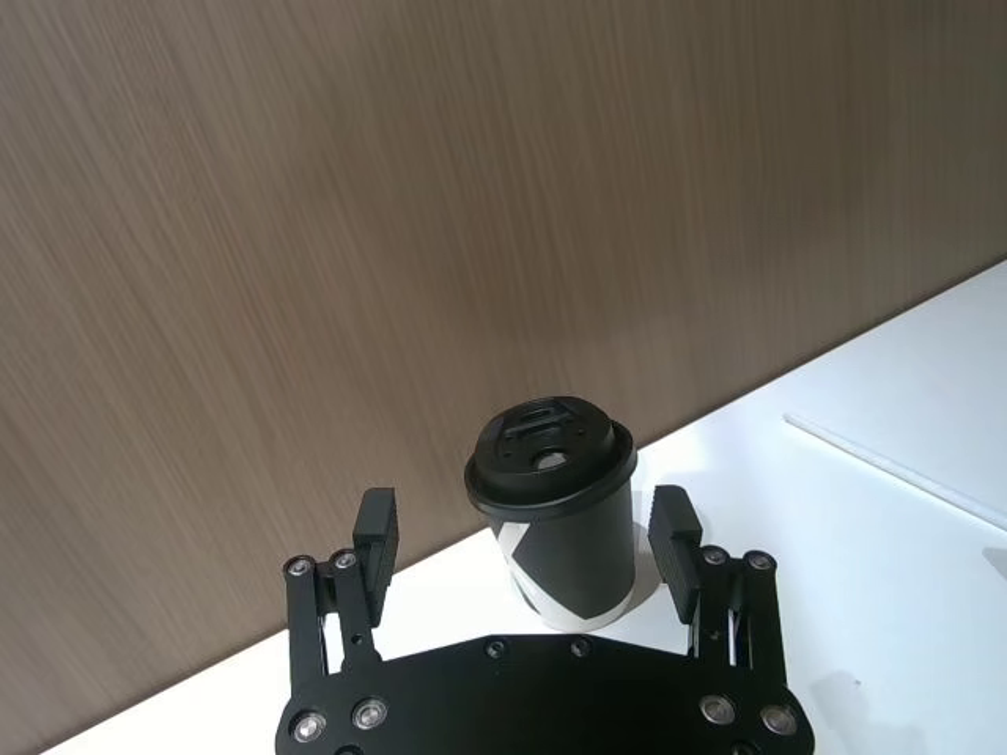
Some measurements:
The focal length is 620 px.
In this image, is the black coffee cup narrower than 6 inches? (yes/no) Yes.
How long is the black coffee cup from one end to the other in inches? 5.0
